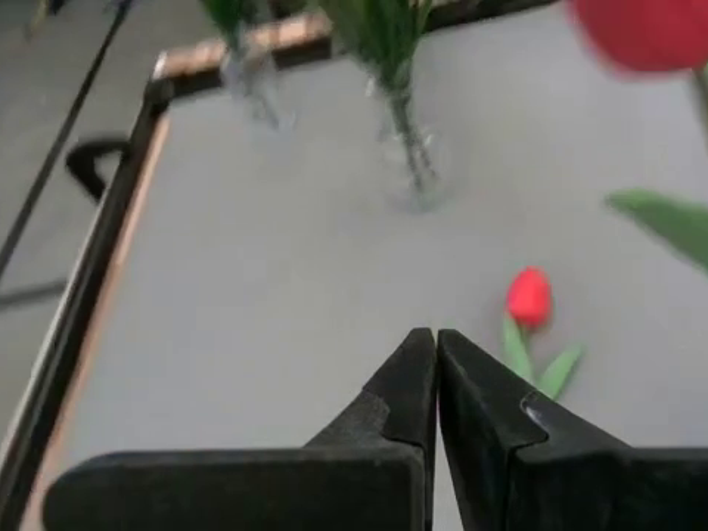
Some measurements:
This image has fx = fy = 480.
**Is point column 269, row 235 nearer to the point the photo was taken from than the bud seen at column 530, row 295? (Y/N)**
N

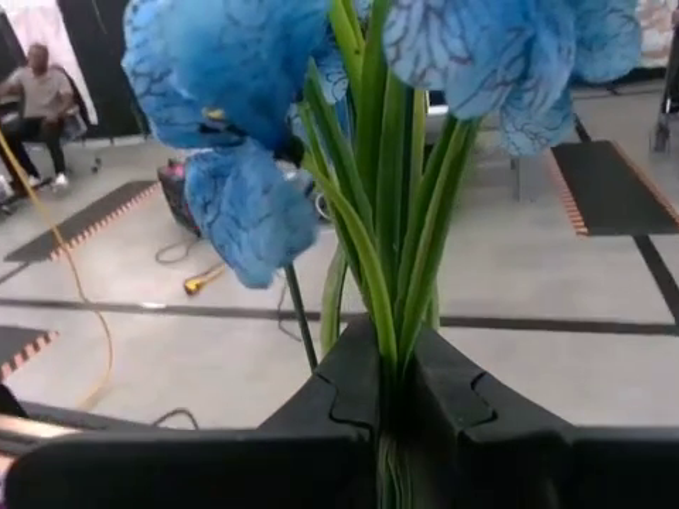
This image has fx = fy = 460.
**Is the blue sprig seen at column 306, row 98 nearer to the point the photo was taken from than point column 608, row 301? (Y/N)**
Y

